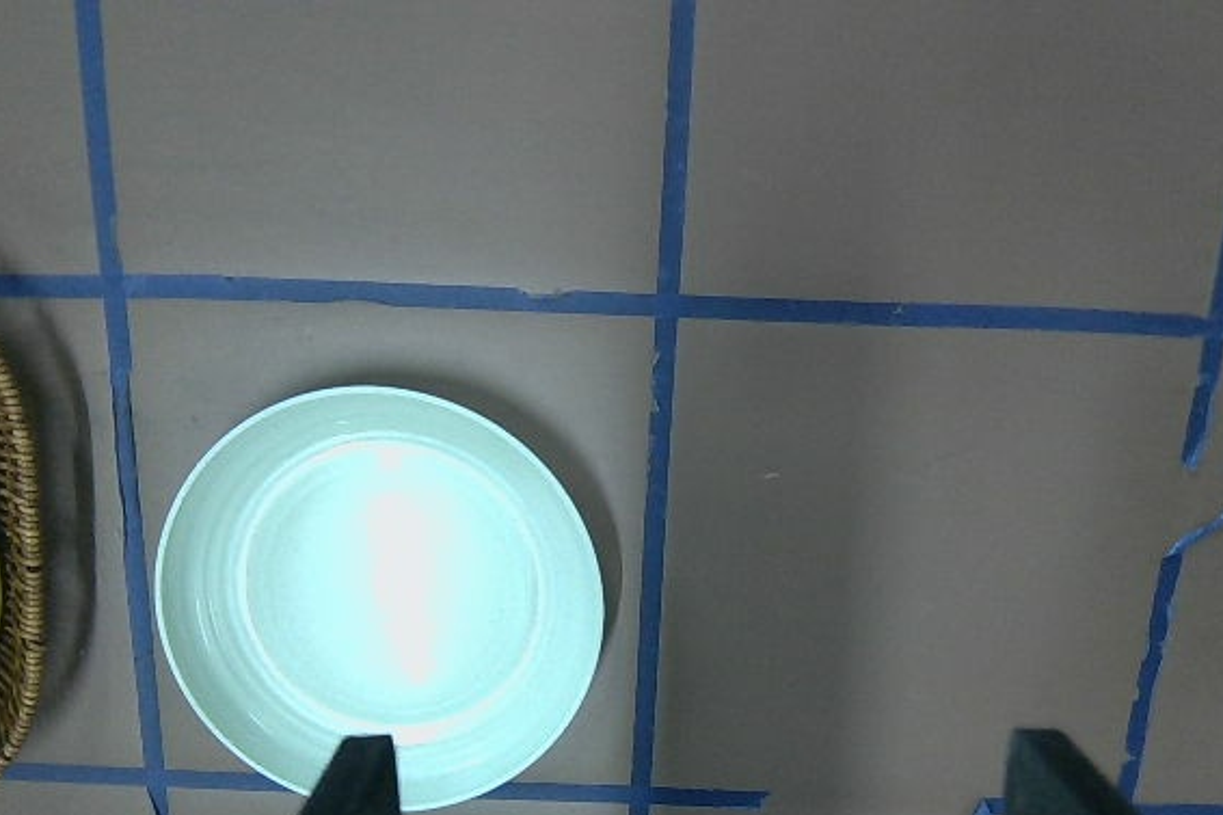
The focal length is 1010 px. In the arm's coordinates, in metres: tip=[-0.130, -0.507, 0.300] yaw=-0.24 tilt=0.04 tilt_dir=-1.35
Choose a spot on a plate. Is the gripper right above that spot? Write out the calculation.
Plate: at (377, 567)
Where the gripper would land: (656, 441)
Error right in the picture ≈ -0.128 m
Error up in the picture ≈ -0.055 m
Picture right, in the arm's axes = (cos(yaw), sin(yaw)) = (cos(-0.24), sin(-0.24)) = (0.971, -0.238)
Picture up, in the arm's axes = (-sin(yaw), cos(yaw)) = (0.238, 0.971)
Move = error right × picture right + error up × picture up = -0.128 × (0.971, -0.238) + (-0.055) × (0.238, 0.971) = (-0.137, -0.023) m
Target = tip + move = (-0.130, -0.507) + (-0.137, -0.023) = (-0.267, -0.530) m
Length of the move = √((-0.137)² + (-0.023)²) = 0.139 m
Lined up (within 0.02 m)? 0.139 ≥ 0.02, so no
